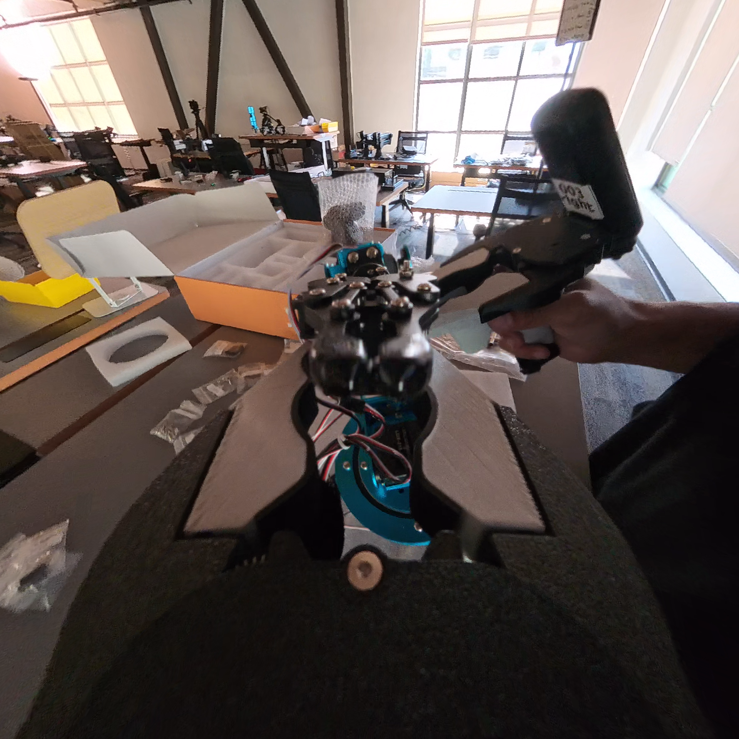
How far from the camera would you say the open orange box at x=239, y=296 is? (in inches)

19.6 inches

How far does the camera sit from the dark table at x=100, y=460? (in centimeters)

35.7 centimeters

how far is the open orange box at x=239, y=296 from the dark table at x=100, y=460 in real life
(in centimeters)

28.2 centimeters

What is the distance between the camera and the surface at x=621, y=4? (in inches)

142.8 inches

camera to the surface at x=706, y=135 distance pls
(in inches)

109.6 inches

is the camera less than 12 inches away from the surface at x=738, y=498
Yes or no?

Yes

